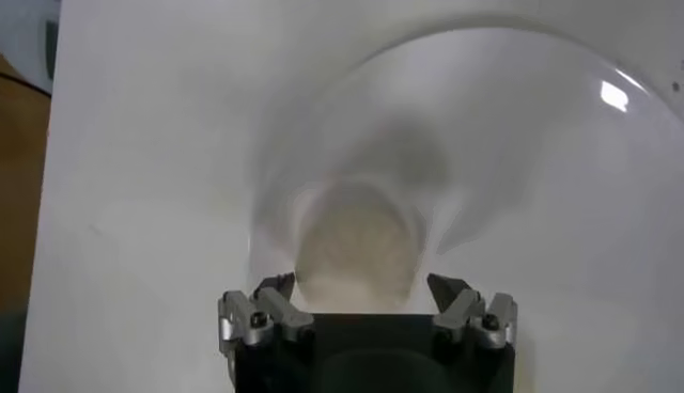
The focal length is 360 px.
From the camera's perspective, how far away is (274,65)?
0.255 metres

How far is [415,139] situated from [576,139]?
110 millimetres

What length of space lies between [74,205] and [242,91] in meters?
0.152

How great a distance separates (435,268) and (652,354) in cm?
16.4

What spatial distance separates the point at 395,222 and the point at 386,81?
0.095m

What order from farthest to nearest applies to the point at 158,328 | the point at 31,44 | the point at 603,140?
1. the point at 31,44
2. the point at 158,328
3. the point at 603,140

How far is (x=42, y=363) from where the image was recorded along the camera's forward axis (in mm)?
266

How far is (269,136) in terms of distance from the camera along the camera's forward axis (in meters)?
0.257

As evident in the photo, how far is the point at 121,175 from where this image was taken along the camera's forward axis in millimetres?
260

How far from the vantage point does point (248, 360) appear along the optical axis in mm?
137

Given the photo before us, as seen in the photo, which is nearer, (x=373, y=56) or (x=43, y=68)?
(x=373, y=56)

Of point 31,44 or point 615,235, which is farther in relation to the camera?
point 31,44

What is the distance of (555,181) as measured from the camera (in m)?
0.246

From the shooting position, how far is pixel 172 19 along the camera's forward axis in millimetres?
257

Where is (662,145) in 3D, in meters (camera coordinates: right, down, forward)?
(0.207, -0.036, 0.230)

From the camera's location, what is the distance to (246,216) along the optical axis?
25.9 centimetres

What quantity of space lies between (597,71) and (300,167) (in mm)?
202

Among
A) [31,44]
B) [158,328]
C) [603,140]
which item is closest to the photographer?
[603,140]

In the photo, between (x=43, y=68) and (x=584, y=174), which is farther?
(x=43, y=68)

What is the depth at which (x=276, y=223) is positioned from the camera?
23.5cm

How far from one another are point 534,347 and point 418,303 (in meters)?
0.087

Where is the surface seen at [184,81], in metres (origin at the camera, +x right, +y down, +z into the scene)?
(-0.118, -0.087, 0.257)

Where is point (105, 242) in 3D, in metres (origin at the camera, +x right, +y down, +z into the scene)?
(-0.179, 0.031, 0.262)
